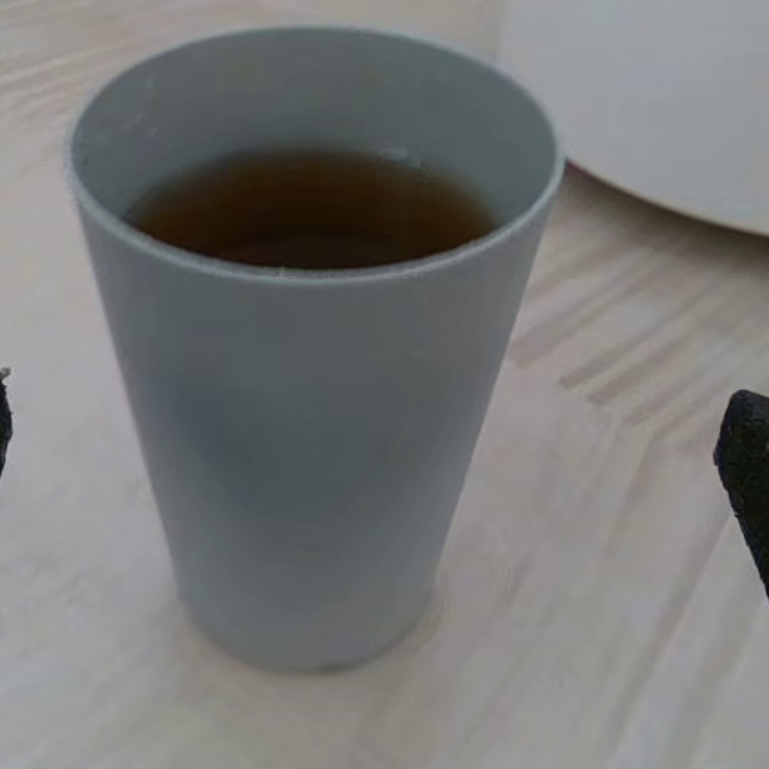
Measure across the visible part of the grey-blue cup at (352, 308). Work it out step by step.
Actual span: about 12.4 cm
Endpoints: (278, 28), (430, 602)
Span in pixels = sqrt((430 - 278)^2 + (602 - 28)^2) = 594 px
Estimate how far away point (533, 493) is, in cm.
24.8
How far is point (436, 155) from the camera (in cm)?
18.5
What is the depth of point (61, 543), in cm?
24.2
